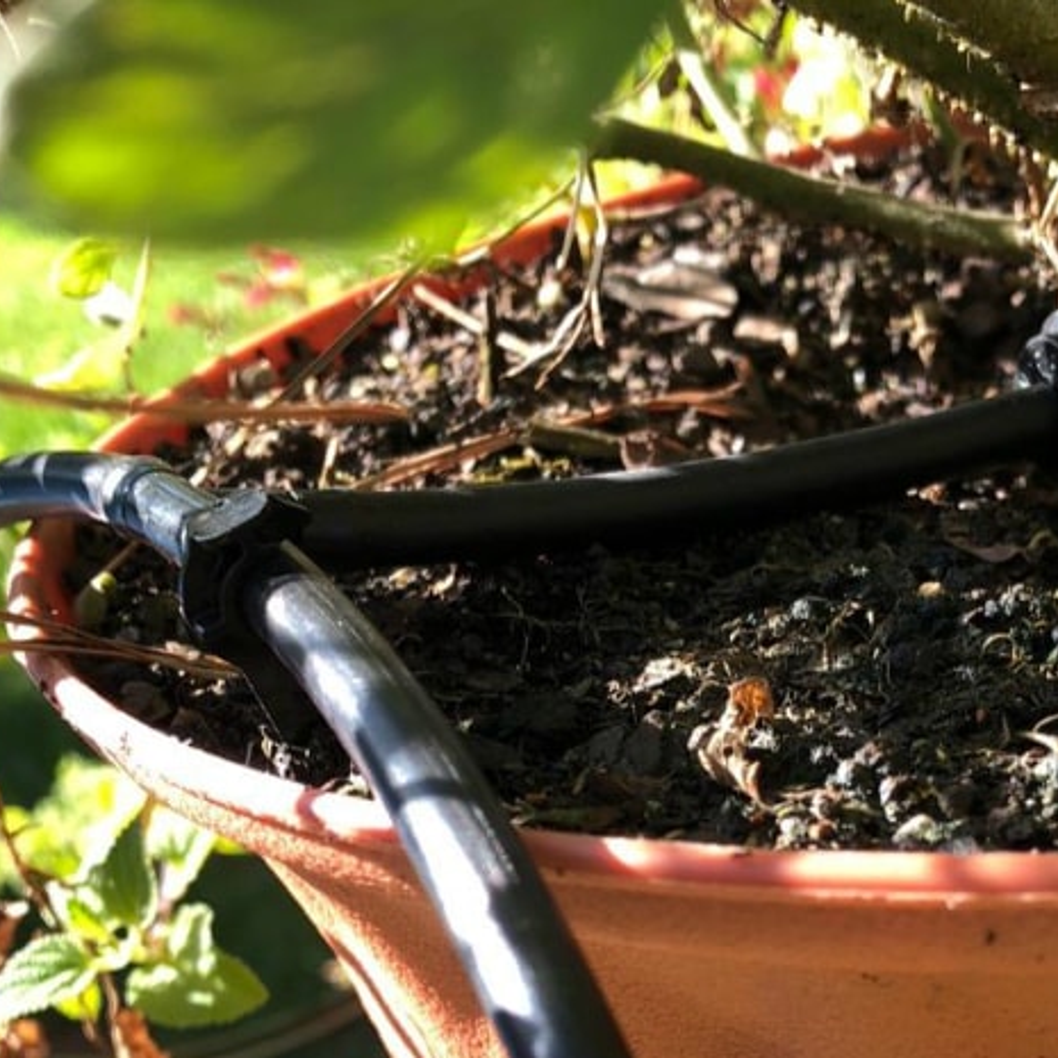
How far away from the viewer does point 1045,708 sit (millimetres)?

573

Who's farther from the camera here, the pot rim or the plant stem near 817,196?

plant stem

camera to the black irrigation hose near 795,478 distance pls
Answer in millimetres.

635

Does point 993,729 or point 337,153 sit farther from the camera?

point 993,729

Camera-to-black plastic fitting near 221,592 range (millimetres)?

565

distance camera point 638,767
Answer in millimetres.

570

